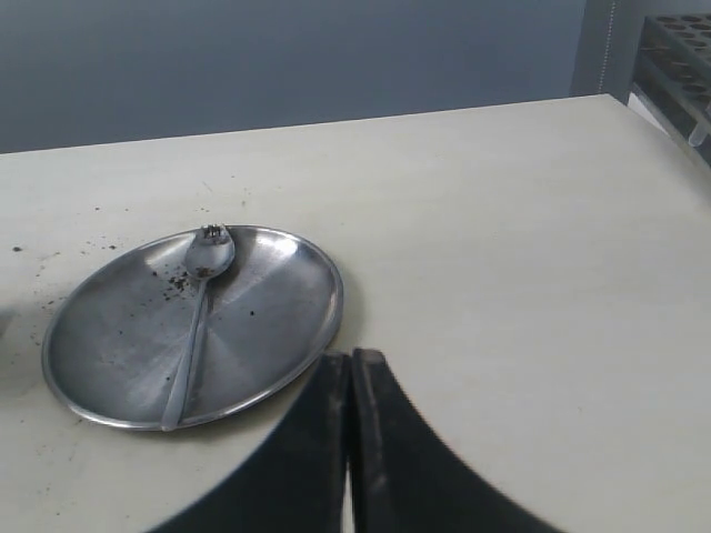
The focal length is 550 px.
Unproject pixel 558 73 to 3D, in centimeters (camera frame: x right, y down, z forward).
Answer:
(32.5, -27.2, 87.8)

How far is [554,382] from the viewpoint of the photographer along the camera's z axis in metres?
0.34

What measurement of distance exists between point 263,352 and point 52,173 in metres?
0.41

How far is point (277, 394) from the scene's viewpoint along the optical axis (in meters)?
0.34

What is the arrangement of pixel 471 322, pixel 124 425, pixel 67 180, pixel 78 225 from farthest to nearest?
pixel 67 180 > pixel 78 225 > pixel 471 322 > pixel 124 425

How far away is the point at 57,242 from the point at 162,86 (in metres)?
0.39

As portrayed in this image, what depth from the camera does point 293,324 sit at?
1.269 ft

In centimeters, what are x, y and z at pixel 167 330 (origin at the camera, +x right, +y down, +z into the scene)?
(-13.4, 6.2, 39.6)

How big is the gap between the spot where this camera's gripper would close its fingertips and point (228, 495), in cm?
5.6

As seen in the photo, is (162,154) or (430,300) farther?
(162,154)

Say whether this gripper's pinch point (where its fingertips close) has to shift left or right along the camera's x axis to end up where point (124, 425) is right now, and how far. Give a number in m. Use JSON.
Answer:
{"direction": "left", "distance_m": 0.131}

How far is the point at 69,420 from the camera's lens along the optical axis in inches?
13.40

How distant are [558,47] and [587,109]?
0.821 ft

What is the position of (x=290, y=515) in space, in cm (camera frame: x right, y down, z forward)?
(-0.7, 3.0, 6.1)

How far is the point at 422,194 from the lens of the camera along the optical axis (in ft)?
1.73

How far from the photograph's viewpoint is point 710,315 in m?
0.37

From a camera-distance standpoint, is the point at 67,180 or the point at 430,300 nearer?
the point at 430,300

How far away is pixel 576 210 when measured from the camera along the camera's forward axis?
48.5 cm

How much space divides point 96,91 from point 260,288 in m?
0.56

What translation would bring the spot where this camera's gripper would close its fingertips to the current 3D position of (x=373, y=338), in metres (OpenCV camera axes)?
(0.014, 0.033, 0.257)

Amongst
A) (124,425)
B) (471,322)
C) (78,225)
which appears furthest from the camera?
(78,225)

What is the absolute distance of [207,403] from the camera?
1.104ft

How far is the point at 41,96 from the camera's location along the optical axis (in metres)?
0.81

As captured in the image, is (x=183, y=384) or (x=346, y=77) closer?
(x=183, y=384)

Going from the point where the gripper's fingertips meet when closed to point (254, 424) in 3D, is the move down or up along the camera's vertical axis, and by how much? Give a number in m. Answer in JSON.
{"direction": "down", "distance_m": 0.075}

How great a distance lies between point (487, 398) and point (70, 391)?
0.837ft

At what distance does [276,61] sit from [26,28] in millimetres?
340
